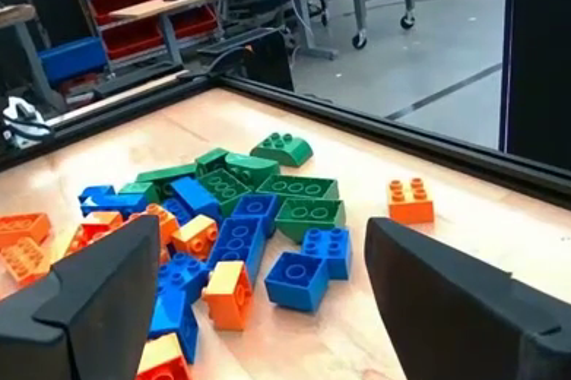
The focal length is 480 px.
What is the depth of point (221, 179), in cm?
45.8
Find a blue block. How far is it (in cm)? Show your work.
Location: (298, 276)
Opposite edges: (269, 274), (326, 288)
Apparent span = sqrt((326 - 269)^2 + (288 - 274)^2) = 59 px
Actual span ≈ 3.8 cm
Depth = focal length * actual span / apparent span = 480 * 3.8 / 59 = 30.9 cm
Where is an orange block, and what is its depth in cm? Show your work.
Location: (408, 198)
Opposite edges: (389, 203), (431, 199)
Apparent span = sqrt((431 - 389)^2 + (203 - 199)^2) = 42 px
Actual span ≈ 3.1 cm
Depth = focal length * actual span / apparent span = 480 * 3.1 / 42 = 35.4 cm
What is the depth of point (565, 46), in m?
1.276
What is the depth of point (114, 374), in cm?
7.3
